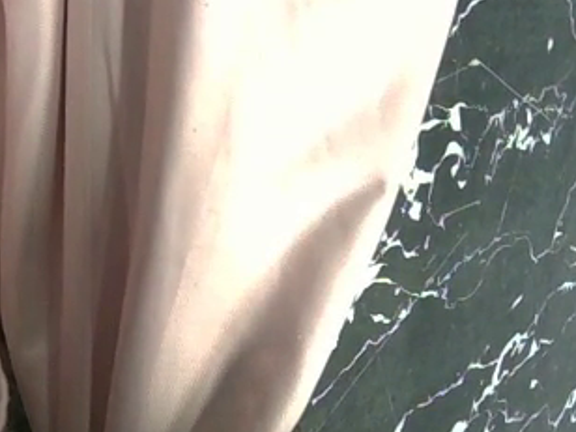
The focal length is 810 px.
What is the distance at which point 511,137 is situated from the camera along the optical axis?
1.023 feet

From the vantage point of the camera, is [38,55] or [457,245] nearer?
[38,55]

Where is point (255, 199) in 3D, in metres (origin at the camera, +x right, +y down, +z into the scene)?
(-0.004, -0.002, 0.089)

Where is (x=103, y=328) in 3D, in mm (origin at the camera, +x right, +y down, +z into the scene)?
(-21, 13, 91)

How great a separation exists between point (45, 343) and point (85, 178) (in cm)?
2.1

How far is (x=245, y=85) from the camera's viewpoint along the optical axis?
0.285 ft

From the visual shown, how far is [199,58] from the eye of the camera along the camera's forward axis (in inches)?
3.30

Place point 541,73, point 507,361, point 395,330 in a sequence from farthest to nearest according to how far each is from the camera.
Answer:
point 507,361
point 541,73
point 395,330

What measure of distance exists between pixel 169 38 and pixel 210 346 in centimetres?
3.3

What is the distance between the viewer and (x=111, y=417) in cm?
8.9

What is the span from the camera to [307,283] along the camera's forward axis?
9.4 cm

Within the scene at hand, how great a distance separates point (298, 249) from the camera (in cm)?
9.3

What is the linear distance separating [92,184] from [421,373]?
0.724 ft

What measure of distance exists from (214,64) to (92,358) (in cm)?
3.6

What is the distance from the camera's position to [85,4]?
88 millimetres

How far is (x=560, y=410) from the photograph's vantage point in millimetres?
425

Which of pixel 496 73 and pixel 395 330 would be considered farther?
pixel 496 73

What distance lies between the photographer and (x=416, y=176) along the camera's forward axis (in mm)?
260

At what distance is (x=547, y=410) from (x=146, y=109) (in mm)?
371

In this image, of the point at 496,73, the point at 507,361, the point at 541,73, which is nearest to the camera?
the point at 496,73

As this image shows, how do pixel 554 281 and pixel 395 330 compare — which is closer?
pixel 395 330

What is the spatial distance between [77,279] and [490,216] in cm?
24.2

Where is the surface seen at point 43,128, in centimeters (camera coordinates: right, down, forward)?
(-2.8, -1.0, 9.1)
